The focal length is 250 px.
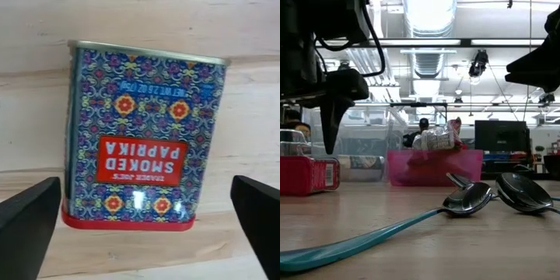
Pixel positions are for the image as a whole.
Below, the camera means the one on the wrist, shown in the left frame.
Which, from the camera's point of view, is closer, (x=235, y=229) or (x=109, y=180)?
(x=109, y=180)

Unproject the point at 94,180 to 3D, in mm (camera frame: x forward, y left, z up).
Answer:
(114, 21, -19)

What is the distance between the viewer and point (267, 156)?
170 millimetres

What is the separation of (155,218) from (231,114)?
0.08m

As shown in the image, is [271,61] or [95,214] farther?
[271,61]

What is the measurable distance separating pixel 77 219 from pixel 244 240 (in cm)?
13.4

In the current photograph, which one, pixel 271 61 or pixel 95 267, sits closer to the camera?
pixel 271 61

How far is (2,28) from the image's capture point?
0.12 m

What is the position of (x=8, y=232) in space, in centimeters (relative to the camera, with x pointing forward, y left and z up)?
(6.5, 3.6, -2.5)

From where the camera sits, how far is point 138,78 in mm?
104

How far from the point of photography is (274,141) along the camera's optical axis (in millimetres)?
167

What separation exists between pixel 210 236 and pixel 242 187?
97 millimetres

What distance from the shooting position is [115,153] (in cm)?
11.2

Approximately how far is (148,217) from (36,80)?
0.09 m

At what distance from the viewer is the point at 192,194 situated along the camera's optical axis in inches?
4.95

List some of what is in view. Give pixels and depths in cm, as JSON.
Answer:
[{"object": "smoked paprika tin", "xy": [141, 135], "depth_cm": 11.2}]

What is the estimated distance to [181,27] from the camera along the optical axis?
134 millimetres

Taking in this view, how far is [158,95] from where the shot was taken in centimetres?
10.8
